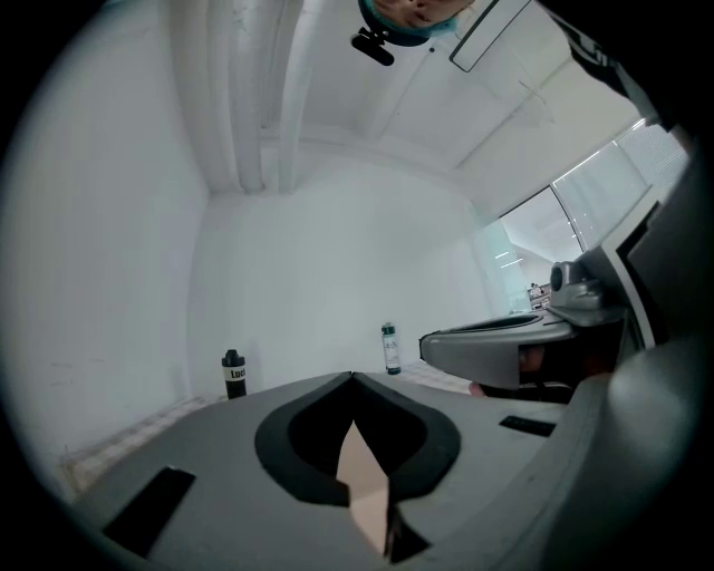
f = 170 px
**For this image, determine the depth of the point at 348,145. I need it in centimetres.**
151.1

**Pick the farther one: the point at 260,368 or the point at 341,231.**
point at 341,231

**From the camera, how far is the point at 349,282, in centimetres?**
93.2

